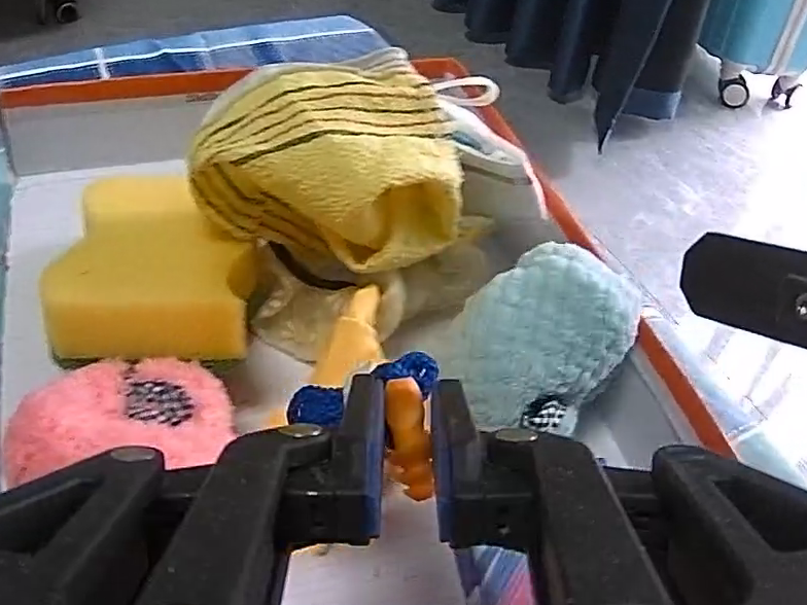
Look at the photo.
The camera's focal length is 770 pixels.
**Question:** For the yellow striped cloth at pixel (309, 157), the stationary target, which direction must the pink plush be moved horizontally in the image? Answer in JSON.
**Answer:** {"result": "right"}

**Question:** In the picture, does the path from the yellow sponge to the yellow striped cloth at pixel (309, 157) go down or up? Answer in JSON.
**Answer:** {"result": "up"}

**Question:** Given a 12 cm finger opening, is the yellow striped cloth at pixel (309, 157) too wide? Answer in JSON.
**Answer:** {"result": false}

